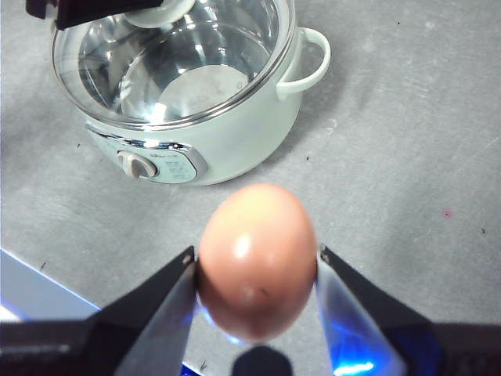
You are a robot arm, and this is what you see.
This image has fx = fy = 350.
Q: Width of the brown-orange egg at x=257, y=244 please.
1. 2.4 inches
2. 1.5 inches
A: 2
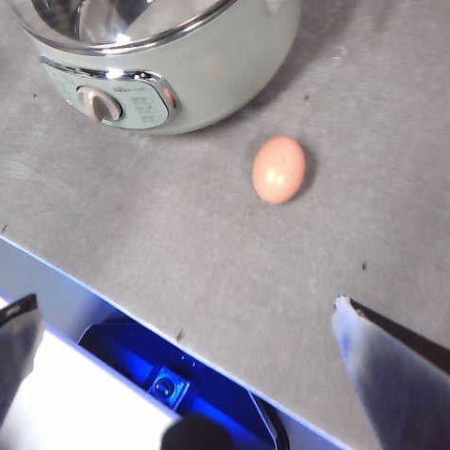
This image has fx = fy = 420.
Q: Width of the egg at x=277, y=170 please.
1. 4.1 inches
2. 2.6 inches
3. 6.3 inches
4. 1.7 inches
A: 4
